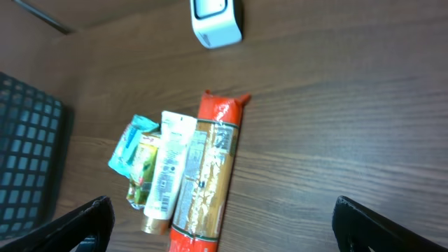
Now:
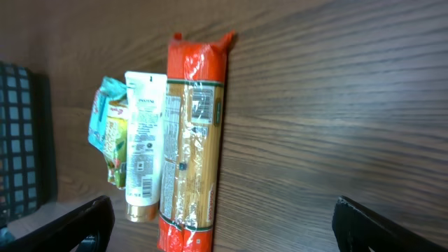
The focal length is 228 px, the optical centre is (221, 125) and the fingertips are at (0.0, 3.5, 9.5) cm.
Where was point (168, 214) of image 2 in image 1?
[182, 225]
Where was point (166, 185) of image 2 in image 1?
[184, 200]
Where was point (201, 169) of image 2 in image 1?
[217, 187]
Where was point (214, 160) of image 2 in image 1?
[226, 182]
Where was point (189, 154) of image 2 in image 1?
[208, 175]
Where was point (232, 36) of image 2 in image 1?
[248, 96]
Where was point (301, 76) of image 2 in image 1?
[294, 127]
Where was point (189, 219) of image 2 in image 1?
[201, 228]
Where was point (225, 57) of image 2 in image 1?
[241, 109]
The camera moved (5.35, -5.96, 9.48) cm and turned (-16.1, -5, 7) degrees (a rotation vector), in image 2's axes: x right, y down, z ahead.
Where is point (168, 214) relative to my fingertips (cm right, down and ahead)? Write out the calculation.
Match in image 1: (182, 225)
Lens distortion: small
With the camera's turn undone = (182, 225) rotated by (16.1, 5, -7) degrees = (212, 157)
Parallax in y = 157 − 214 = -57 px
Pixels from centre = 157 − 125 = 32 px
Depth = (focal length × move down − pixels from centre × move ahead) / parallax = (228 × (-5.96) − 32 × 9.48) / (-57) = (-1358.88 − 303.36) / (-57) = -1662.24 / (-57) = 29.2 cm
Right of the camera ≈ -6.9 cm
Down from the camera ≈ 11.5 cm
Offset = (right, down, depth) − fingertips = (-6.9, 11.5, 29.2) − (0.0, 3.5, 9.5) = (-6.9, 8.0, 19.7) cm
Between the fingers? no
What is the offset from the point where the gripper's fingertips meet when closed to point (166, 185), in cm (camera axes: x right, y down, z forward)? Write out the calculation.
Match in image 1: (184, 200)
Lens distortion: small
With the camera's turn undone = (184, 200) rotated by (16.1, 5, -7) degrees = (211, 136)
Parallax in y = 136 − 185 = -49 px
Pixels from centre = 136 − 125 = 11 px
Depth = (focal length × move down − pixels from centre × move ahead) / parallax = (228 × (-5.96) − 11 × 9.48) / (-49) = (-1358.88 − 104.28) / (-49) = -1463.16 / (-49) = 29.9 cm
Right of the camera = (x − centre x) × depth / focal length = (166 − 221) × 29.9 / 228 = -7.2 cm
Down from the camera = (y − centre y) × depth / focal length = (185 − 125) × 29.9 / 228 = 7.9 cm
Offset = (right, down, depth) − fingertips = (-7.2, 7.9, 29.9) − (0.0, 3.5, 9.5) = (-7.2, 4.4, 20.4) cm
Between the fingers? no
